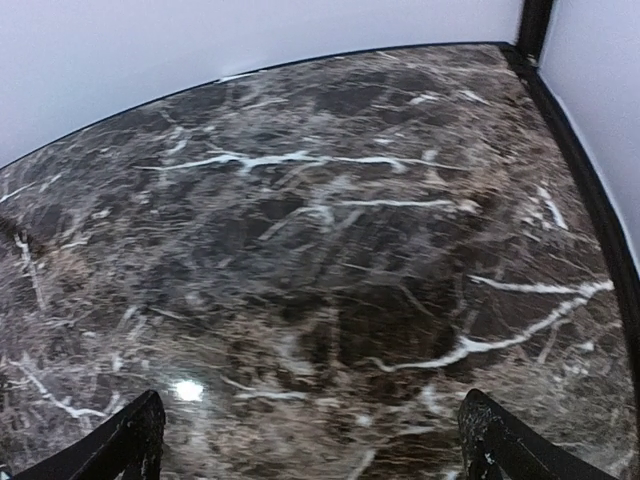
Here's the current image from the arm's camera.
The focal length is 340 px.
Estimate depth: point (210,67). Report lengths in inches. 15
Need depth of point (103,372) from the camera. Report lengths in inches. 9
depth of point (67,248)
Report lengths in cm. 31
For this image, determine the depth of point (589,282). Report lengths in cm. 19
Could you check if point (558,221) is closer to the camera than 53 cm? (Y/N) Y
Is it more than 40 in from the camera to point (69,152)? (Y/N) N
